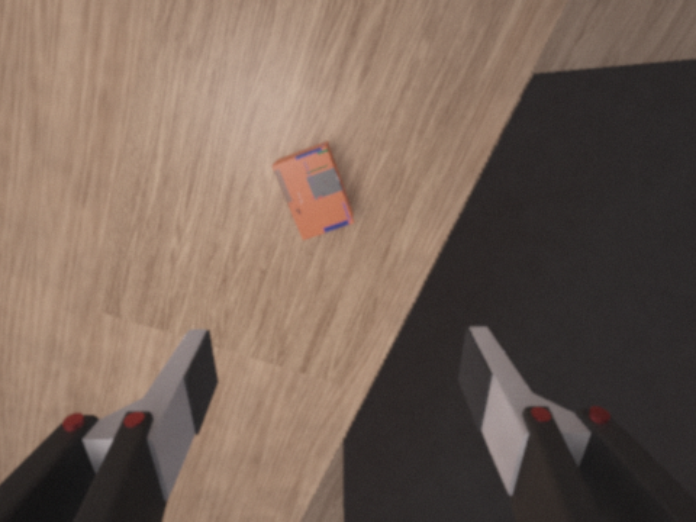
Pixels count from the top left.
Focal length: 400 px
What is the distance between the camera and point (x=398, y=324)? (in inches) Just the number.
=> 21.0
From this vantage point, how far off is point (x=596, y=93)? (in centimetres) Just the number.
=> 88.3
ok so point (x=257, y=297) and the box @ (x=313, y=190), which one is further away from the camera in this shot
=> point (x=257, y=297)
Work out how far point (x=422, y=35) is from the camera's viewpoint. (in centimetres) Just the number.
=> 40.3
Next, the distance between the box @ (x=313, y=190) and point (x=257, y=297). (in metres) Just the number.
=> 0.174
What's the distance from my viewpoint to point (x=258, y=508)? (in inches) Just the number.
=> 26.2
